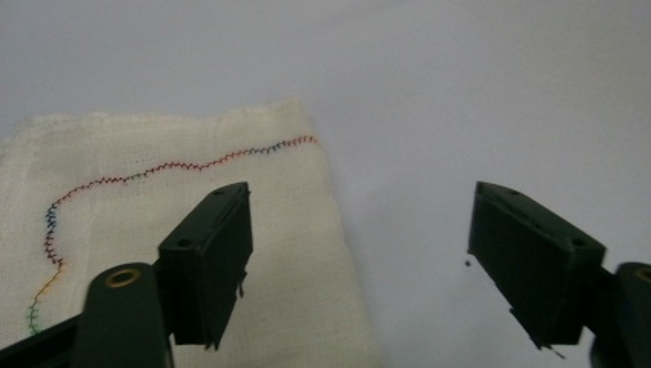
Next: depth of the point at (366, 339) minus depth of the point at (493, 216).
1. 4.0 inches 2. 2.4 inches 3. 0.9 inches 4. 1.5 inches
4

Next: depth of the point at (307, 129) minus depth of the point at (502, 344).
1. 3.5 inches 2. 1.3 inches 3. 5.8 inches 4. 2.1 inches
4

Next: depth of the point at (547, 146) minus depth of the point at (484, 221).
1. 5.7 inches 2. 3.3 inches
2

